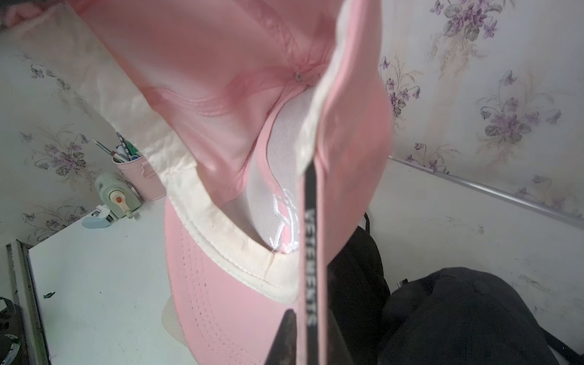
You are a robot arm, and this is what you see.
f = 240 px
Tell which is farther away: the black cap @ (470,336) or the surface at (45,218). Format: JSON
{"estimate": "surface at (45,218)"}

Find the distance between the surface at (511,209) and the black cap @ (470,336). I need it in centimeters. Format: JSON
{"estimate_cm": 33.4}

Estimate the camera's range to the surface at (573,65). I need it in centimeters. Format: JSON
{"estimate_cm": 35.2}

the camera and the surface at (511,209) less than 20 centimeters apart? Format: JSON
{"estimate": false}

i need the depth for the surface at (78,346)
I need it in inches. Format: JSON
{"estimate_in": 16.0}

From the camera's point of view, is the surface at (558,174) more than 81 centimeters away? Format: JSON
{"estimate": false}

